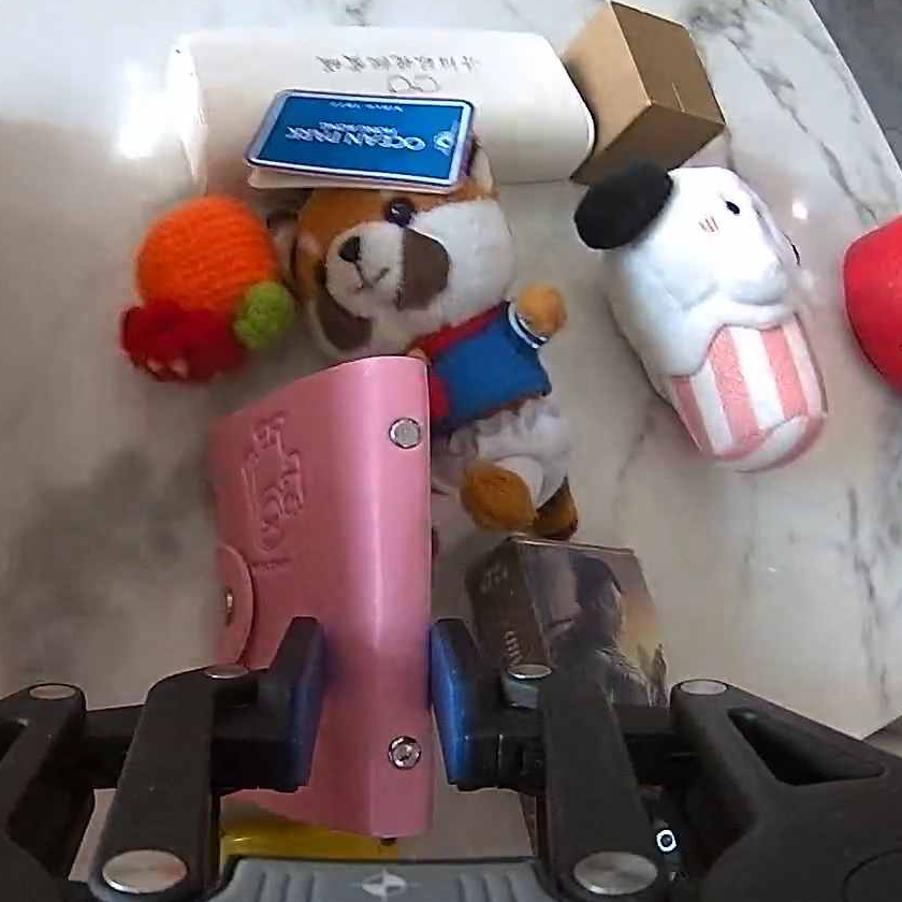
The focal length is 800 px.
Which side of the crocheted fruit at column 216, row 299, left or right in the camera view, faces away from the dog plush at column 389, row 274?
left
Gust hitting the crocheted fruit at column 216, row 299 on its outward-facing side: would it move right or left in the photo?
right
